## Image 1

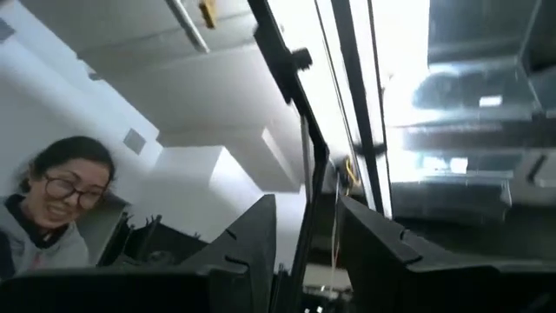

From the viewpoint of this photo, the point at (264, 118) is 316 centimetres away.
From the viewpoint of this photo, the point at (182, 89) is 305 centimetres away.
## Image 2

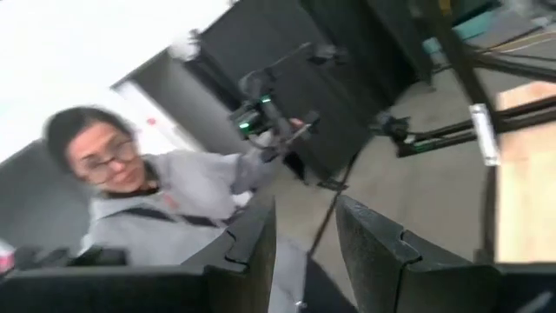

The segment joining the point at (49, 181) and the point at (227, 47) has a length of 227 centimetres.
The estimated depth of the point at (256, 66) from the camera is 230 centimetres.
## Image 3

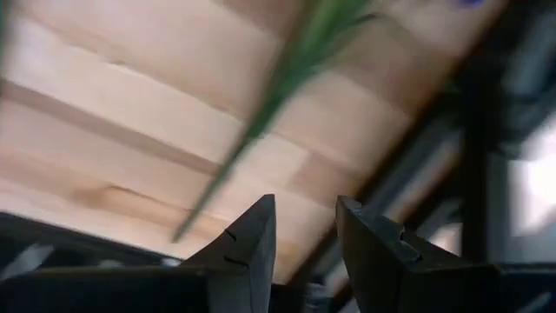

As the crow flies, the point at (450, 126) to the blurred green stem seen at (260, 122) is 12 centimetres.
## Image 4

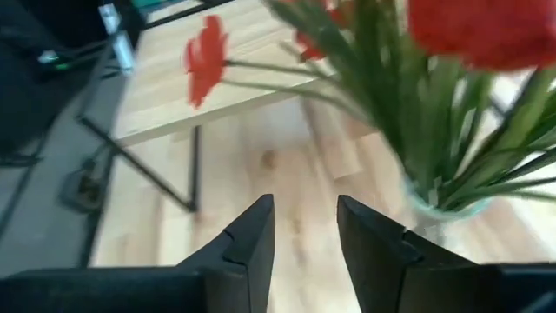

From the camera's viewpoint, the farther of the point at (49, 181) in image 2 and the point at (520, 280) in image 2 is the point at (49, 181) in image 2.
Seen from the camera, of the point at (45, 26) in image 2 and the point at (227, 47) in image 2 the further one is the point at (45, 26) in image 2.
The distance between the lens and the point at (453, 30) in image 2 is 60 centimetres.
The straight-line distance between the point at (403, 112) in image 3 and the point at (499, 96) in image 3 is 5 centimetres.
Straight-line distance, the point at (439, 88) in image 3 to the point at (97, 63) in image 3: 20 centimetres.
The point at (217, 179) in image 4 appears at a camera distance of 38 centimetres.
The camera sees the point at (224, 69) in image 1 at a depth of 267 centimetres.
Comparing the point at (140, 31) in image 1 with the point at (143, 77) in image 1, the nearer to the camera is the point at (140, 31) in image 1.
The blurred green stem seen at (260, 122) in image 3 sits 18 centimetres from the camera.
